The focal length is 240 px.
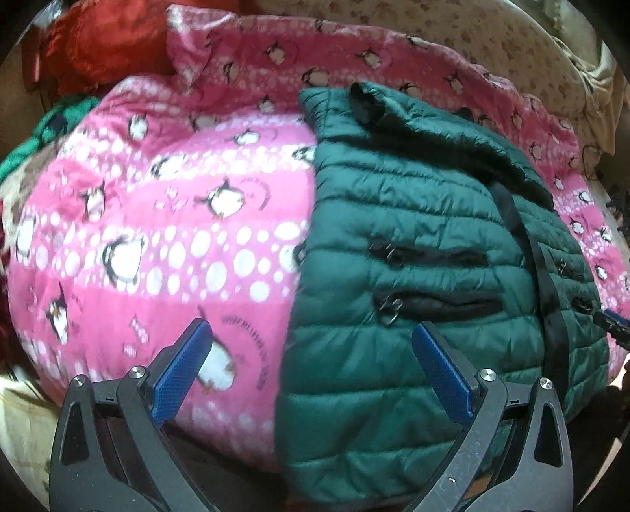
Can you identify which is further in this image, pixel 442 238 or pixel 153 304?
pixel 442 238

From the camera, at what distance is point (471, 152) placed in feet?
0.774

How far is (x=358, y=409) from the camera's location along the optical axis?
0.117 m

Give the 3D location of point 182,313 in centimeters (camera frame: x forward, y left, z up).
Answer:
(15.9, 9.6, -4.1)

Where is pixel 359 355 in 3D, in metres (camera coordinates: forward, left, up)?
(0.129, -0.027, -0.056)

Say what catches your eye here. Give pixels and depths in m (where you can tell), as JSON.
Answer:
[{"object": "red cushion", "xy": [102, 43]}, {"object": "pink penguin-print blanket", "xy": [165, 220], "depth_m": 0.198}, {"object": "dark green quilted puffer jacket", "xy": [425, 244], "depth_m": 0.180}]

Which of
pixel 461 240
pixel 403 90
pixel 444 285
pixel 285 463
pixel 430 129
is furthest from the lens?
pixel 403 90

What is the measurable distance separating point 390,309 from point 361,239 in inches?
2.11

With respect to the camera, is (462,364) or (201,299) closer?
(462,364)

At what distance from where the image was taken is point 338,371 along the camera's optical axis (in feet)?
0.408

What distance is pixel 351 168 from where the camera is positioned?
21.6cm

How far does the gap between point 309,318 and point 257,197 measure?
12.7 centimetres

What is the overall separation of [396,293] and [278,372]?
0.092 meters

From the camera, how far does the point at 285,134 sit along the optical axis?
303mm

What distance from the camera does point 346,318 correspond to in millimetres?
139

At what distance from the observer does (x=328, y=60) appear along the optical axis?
346mm

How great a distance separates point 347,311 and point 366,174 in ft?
0.427

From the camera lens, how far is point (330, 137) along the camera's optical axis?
0.242 m
